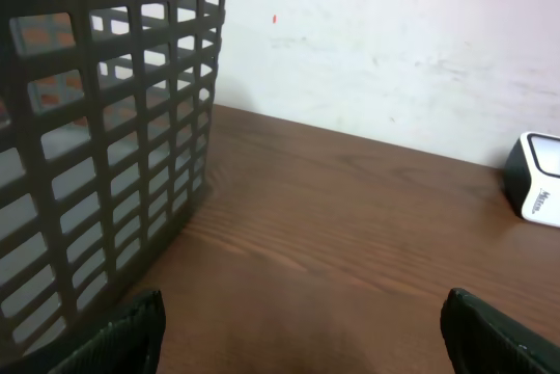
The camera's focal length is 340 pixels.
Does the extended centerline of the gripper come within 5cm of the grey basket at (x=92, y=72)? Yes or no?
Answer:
No.
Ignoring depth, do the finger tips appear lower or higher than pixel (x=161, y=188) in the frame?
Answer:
Lower.
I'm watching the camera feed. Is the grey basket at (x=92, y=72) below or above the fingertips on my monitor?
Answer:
Above.
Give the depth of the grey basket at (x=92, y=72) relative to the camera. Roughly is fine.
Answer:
16cm.
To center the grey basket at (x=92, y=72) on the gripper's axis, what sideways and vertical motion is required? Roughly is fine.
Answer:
Left 10cm, up 5cm.
